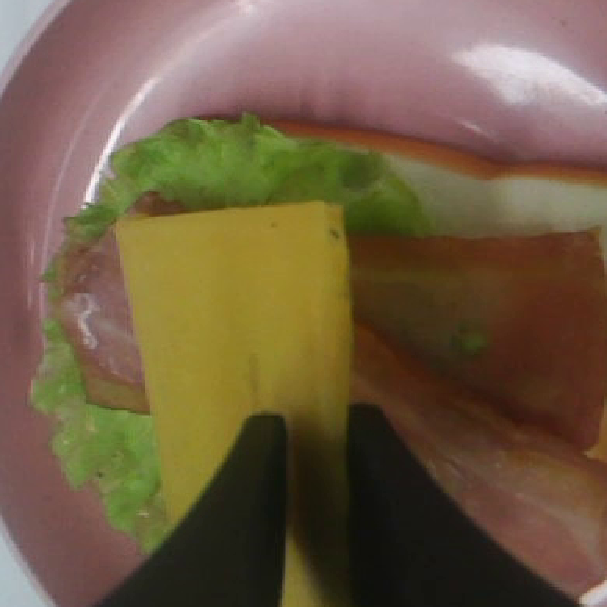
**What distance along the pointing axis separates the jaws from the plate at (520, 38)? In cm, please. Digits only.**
7.2

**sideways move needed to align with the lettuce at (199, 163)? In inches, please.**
left 0.8

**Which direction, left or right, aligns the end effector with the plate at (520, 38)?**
right

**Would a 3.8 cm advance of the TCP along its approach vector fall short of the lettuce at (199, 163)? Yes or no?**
Yes.

